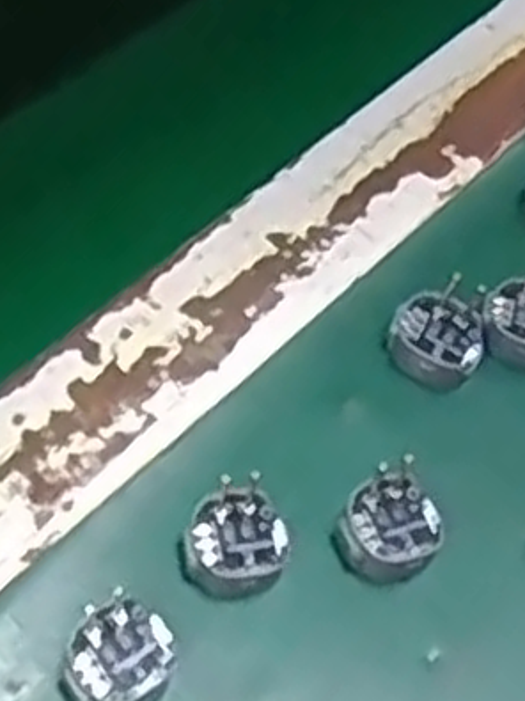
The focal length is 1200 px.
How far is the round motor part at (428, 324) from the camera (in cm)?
37.5
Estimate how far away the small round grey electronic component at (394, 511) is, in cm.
33.6
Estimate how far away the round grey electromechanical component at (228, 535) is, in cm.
32.8
